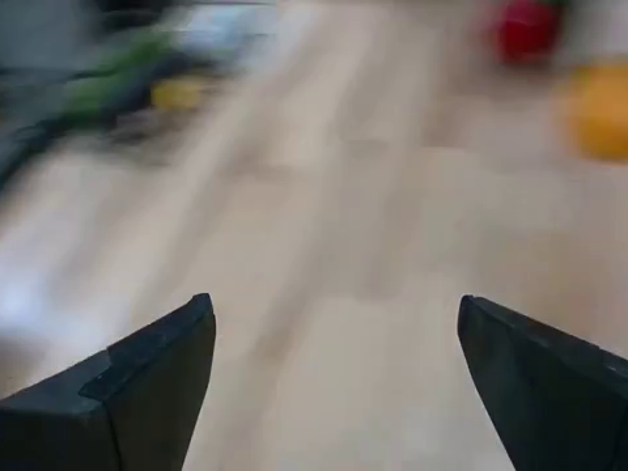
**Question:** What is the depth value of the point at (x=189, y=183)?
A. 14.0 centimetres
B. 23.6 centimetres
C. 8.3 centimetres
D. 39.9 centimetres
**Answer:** D.

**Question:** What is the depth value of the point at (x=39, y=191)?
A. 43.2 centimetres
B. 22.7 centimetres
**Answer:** A.

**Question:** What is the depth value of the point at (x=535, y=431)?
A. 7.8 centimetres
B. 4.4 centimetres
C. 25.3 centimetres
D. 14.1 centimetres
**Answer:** A.

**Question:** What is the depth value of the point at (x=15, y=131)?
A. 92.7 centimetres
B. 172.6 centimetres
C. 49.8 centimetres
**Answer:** C.

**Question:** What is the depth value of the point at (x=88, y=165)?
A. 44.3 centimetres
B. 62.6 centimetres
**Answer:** A.

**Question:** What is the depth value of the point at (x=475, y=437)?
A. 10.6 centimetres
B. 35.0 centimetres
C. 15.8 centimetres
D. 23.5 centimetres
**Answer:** D.

